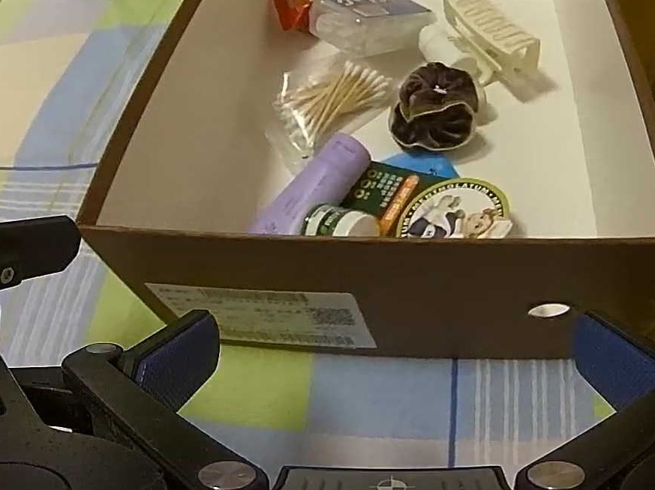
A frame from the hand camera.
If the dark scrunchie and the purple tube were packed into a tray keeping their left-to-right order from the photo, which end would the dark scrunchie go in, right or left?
Right

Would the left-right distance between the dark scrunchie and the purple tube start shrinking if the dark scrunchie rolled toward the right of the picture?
No

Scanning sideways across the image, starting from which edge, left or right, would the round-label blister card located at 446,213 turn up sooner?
Right

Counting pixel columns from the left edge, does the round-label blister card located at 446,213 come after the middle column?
Yes

